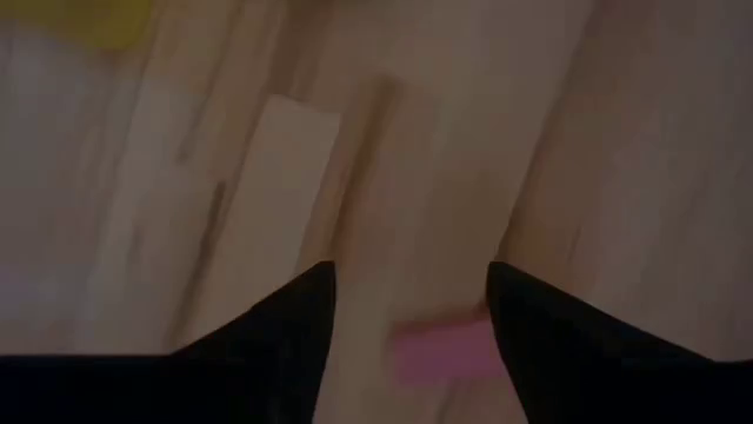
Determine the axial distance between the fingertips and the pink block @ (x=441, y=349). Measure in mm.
About 63 mm.
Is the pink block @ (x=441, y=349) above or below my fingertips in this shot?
Below.
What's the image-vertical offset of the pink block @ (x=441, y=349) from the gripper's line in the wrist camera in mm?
76 mm down.
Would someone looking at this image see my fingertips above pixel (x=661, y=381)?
Yes.
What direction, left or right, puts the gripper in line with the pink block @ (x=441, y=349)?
Right.
